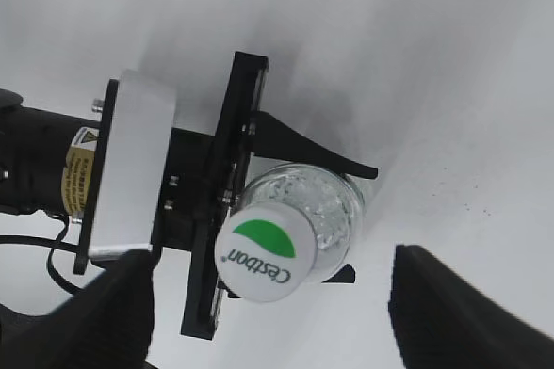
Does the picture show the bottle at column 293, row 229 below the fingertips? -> no
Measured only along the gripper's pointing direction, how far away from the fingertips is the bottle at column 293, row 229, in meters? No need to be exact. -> 0.03 m
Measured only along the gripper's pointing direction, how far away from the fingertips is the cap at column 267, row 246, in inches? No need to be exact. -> 1 in
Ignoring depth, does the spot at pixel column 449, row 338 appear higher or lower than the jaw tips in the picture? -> lower
